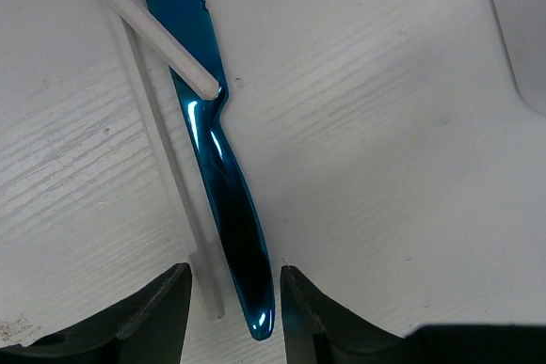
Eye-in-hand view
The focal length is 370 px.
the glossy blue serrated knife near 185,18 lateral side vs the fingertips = left
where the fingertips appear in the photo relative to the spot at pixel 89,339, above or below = above
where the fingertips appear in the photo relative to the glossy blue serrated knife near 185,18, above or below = below
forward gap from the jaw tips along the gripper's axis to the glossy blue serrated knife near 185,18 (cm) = 5.9
